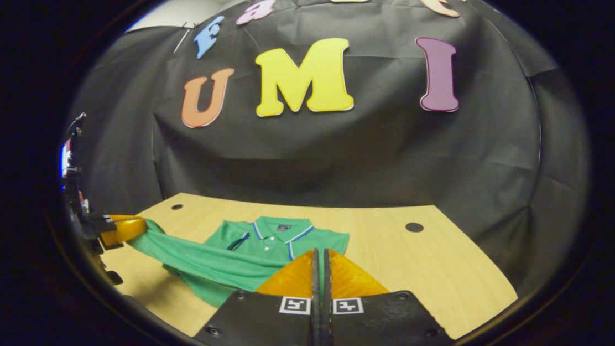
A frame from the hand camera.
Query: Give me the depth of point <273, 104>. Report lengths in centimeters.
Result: Approximately 58.1 cm
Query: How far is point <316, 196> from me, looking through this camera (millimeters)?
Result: Approximately 650 mm
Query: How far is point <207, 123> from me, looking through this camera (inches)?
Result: Approximately 26.2 in
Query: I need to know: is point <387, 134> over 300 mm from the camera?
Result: Yep
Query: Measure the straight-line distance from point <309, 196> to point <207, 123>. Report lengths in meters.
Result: Approximately 0.574 m
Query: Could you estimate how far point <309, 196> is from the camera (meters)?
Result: Approximately 0.657 m
